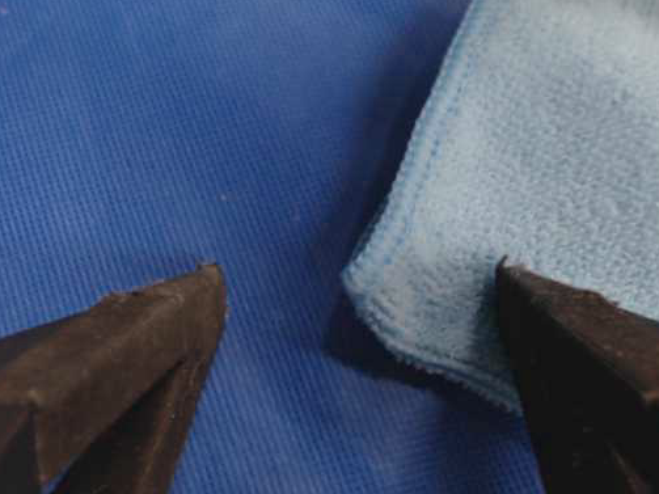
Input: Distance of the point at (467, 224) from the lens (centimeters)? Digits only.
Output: 16.5
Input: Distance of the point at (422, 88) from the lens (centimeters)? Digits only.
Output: 16.9
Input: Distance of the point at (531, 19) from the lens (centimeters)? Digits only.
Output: 17.7
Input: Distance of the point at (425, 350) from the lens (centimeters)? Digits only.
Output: 15.9
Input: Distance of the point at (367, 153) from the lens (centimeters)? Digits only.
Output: 16.3
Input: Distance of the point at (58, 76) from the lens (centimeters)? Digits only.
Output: 17.0
